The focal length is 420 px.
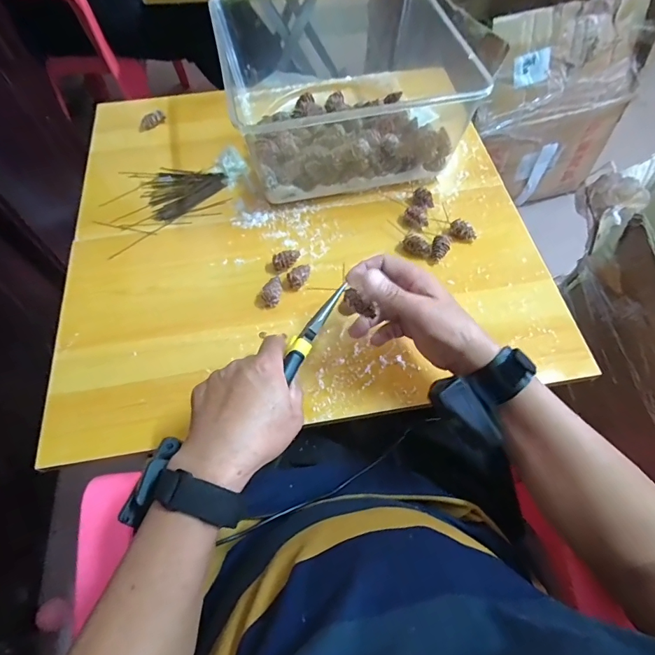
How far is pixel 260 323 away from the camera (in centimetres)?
49.0

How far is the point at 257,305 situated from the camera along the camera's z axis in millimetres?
501

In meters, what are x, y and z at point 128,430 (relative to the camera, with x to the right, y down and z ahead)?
(-0.202, 0.104, 0.422)

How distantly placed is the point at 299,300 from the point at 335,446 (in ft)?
0.58

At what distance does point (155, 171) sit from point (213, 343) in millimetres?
304

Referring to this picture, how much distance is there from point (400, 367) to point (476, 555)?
0.628 ft

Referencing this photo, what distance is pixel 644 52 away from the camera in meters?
0.93

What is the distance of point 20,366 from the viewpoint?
0.78 m

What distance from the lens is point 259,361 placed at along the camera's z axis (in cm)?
35.0

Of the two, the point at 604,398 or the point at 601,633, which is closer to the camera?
the point at 601,633

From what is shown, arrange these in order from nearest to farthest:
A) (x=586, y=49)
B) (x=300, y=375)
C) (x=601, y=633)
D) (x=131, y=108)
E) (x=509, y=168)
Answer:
(x=601, y=633), (x=300, y=375), (x=131, y=108), (x=586, y=49), (x=509, y=168)

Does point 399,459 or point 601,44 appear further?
point 601,44

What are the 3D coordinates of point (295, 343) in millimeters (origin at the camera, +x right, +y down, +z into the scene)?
(-29, 15, 378)

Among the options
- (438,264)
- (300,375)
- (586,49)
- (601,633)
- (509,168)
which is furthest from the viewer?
(509,168)

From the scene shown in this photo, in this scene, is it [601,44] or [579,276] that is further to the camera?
[601,44]

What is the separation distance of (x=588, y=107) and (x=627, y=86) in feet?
0.37

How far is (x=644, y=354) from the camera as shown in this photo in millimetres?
535

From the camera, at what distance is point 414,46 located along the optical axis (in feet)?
2.11

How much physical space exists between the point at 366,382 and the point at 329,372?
0.04 m

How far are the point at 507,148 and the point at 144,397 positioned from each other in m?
0.98

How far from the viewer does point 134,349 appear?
1.541ft

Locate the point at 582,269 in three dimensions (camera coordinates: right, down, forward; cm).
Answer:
(41.8, -9.6, 68.4)

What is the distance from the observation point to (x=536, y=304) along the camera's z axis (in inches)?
19.40
